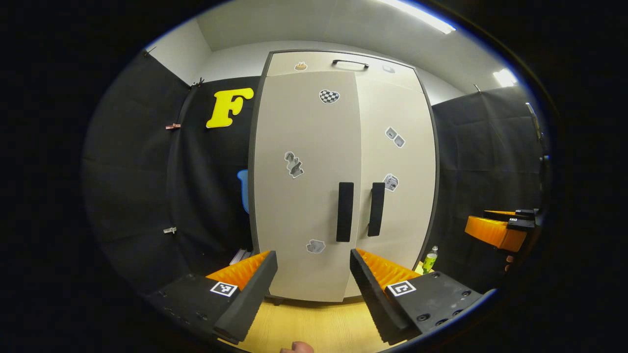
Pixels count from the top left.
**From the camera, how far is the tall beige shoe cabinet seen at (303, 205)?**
Roughly 32.4 centimetres.

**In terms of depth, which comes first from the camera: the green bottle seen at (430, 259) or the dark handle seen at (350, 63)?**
Going with the dark handle.

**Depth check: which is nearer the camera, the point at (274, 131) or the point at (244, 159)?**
That's the point at (274, 131).

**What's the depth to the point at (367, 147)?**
32.2 centimetres, roughly.

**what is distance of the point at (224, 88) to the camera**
Around 77.1 centimetres.

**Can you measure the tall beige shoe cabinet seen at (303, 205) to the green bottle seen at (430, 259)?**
68.1 centimetres

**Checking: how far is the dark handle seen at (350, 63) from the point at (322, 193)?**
They're about 46.1 centimetres apart.

